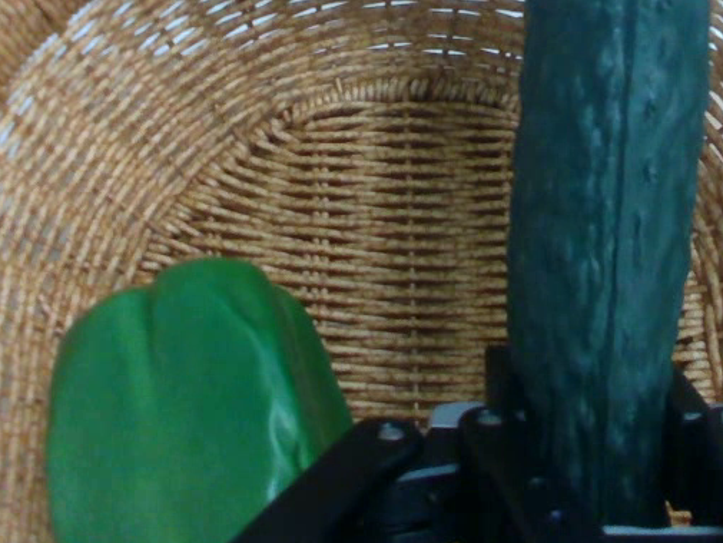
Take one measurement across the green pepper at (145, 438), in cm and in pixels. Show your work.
Real span: about 7.6 cm
Edge pixels: (53, 527), (291, 301)
Span in pixels = sqrt((291 - 53)^2 + (527 - 301)^2) = 328 px
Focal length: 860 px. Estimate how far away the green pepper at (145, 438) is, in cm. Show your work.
Depth = focal length * real span / span in pixels = 860 * 7.6 / 328 = 19.9 cm
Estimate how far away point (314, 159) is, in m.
0.281
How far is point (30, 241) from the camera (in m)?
0.258
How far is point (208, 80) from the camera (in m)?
0.280
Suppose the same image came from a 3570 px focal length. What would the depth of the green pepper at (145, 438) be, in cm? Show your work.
Depth = focal length * real span / span in pixels = 3570 * 7.6 / 328 = 82.7 cm
